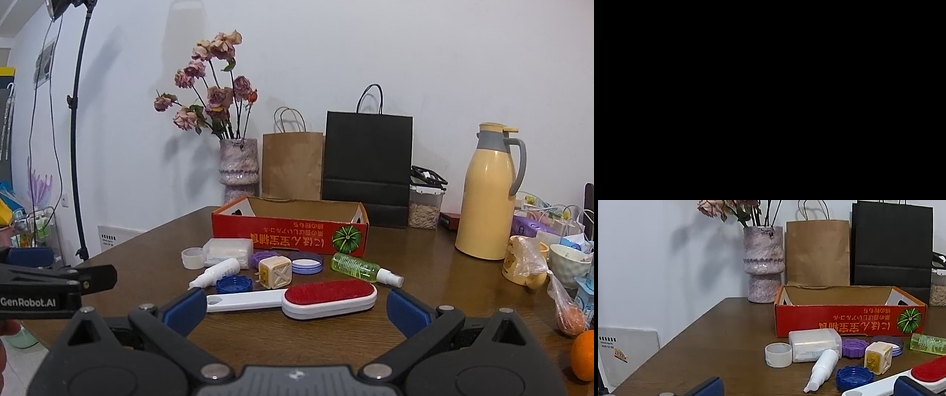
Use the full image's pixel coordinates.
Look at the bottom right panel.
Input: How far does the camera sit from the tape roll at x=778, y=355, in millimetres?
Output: 417 mm
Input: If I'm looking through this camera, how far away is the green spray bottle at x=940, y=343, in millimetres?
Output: 452 mm
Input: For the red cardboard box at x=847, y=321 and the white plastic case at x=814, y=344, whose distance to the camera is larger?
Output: the red cardboard box
